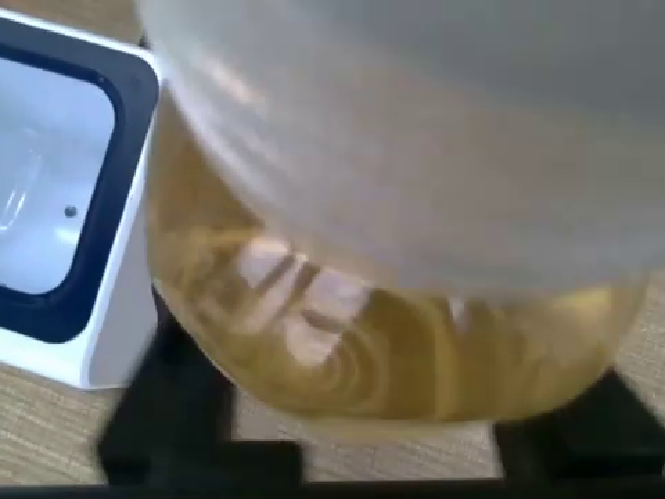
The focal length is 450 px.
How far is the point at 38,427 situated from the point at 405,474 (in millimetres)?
145

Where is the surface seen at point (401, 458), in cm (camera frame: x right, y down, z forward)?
(2.6, 7.8, 17.1)

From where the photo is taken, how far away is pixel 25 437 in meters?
0.17

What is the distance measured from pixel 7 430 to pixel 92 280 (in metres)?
0.10

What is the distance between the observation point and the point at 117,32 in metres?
0.20

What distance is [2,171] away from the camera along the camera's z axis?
0.420 feet

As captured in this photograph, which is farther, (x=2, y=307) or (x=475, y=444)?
(x=475, y=444)

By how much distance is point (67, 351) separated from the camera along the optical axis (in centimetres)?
11.9

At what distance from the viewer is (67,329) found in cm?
11.8

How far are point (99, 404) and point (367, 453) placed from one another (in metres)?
0.11

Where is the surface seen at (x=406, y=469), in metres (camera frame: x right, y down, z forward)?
(0.028, 0.083, 0.172)

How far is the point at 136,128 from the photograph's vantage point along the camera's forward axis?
122 mm

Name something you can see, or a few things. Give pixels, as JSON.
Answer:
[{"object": "bottle", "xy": [421, 250]}]

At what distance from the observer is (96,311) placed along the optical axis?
0.386 ft

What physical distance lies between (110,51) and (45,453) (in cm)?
15.2

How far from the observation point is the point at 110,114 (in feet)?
0.42

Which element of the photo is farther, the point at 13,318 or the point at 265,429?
the point at 265,429
